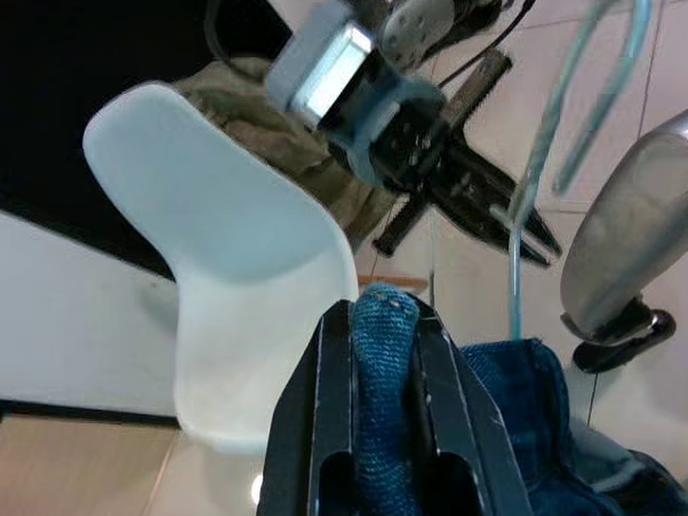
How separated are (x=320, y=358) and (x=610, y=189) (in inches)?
17.65

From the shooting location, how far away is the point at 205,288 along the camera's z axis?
1.07 m

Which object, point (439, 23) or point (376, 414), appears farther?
point (439, 23)

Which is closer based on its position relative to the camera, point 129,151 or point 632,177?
point 632,177

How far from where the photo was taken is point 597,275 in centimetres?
51.2

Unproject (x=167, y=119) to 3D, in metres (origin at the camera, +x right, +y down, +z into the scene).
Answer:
(-0.318, -0.249, 0.836)

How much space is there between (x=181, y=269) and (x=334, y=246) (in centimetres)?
37.9

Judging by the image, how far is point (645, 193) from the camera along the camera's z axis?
0.40 metres

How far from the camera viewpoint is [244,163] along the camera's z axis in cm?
86.3

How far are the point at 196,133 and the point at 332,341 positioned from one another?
32.89 inches

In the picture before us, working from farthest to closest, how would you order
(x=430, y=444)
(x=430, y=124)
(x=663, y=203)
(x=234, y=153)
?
(x=234, y=153) → (x=663, y=203) → (x=430, y=124) → (x=430, y=444)

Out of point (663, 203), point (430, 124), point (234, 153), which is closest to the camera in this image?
point (430, 124)

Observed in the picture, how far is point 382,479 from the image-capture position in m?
0.07

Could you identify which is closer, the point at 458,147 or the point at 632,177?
the point at 458,147

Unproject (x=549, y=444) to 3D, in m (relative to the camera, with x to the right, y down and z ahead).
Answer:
(0.052, 0.047, 0.117)

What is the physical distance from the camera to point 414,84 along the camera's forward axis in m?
0.25

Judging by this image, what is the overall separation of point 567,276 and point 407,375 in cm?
56.1

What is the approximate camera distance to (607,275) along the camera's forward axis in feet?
1.62

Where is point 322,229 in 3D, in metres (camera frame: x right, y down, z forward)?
(-0.043, -0.057, 0.934)

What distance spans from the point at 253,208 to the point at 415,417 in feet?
2.92

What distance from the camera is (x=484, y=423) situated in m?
0.07

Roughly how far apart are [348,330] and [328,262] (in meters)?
0.87

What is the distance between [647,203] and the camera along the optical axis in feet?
1.31
